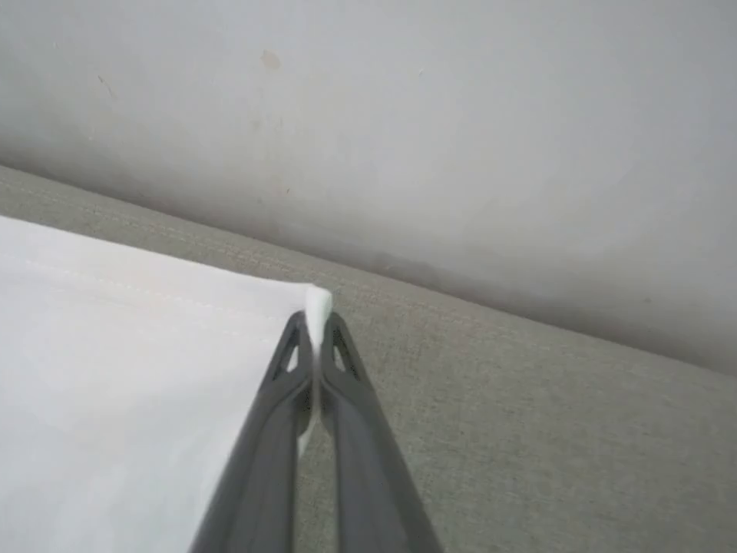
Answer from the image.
Prompt: What is the distance between the camera and the surface at <245, 220>? No need to be exact.
Response: around 326 millimetres

Prompt: Estimate how far from the lens the surface at <599, 348> is. No need to be exact.
Response: around 221 millimetres

Prompt: What's the distance from my viewpoint to the surface at <659, 215>? No need to be exact.
Response: around 221 millimetres

